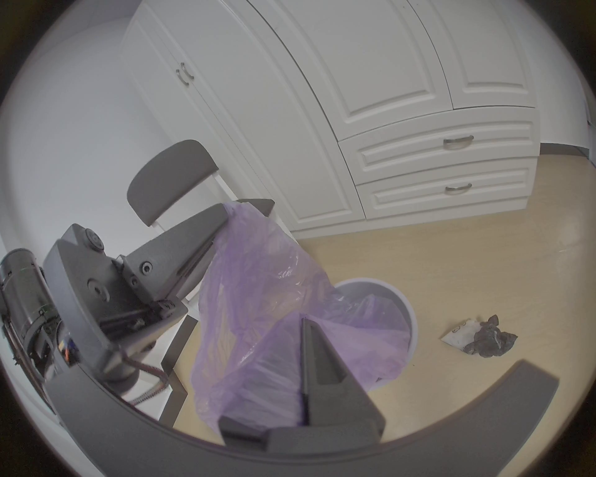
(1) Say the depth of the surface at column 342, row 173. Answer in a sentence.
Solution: The distance between the lens and the surface at column 342, row 173 is 58.5 centimetres.
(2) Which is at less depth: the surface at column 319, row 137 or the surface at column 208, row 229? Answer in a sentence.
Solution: Between the surface at column 319, row 137 and the surface at column 208, row 229, the one more in the foreground is the surface at column 208, row 229.
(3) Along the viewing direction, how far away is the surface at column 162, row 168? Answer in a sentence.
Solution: In this image, the depth of the surface at column 162, row 168 is roughly 48.4 centimetres.
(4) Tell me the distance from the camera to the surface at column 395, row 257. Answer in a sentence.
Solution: The range from the camera to the surface at column 395, row 257 is 58.2 centimetres.
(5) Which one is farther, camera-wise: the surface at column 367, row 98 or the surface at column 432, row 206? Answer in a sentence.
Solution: Out of the surface at column 367, row 98 and the surface at column 432, row 206, the one further from the camera is the surface at column 432, row 206.
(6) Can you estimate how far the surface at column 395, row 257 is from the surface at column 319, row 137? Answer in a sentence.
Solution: Going straight from the surface at column 319, row 137 to the surface at column 395, row 257 covers 53.6 centimetres.
